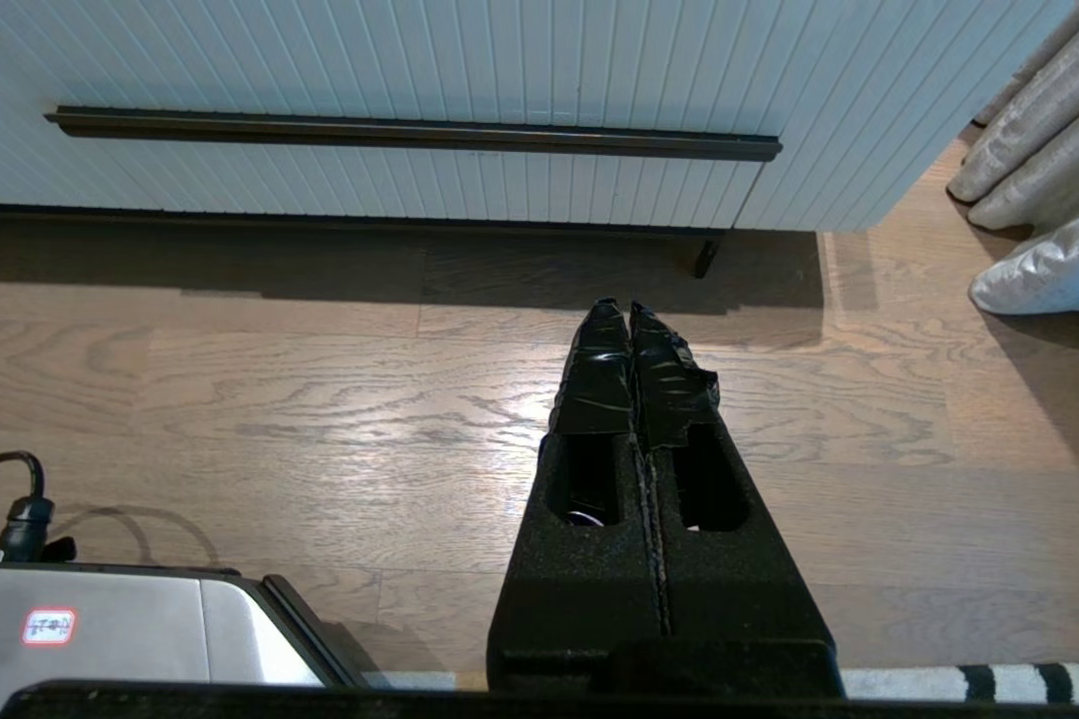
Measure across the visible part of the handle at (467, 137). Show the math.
Physical size ≈ 59.6 cm
Edge pixels: (48, 120), (780, 150)
Apparent size = √((780 − 48)² + (150 − 120)²) = 733 px
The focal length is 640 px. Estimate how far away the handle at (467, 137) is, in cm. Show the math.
Distance from the camera = focal length × physical size ÷ apparent size = 640 × 59.6 ÷ 733 = 52.0 cm
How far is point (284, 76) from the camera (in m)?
0.479
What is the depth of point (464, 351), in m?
0.737
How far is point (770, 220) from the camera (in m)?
0.646
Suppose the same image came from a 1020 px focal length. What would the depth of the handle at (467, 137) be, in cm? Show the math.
Distance from the camera = focal length × physical size ÷ apparent size = 1020 × 59.6 ÷ 733 = 82.9 cm
